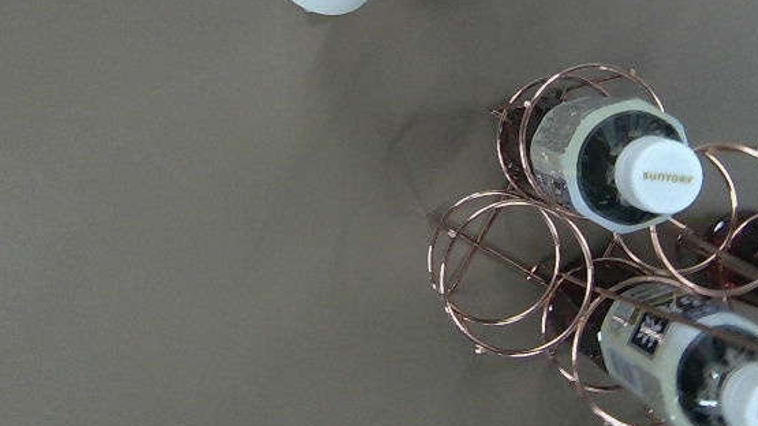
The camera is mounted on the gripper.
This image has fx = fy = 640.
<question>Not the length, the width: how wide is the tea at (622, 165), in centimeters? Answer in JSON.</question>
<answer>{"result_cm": 6.4}</answer>
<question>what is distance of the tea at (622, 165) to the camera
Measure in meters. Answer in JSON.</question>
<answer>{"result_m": 0.298}</answer>
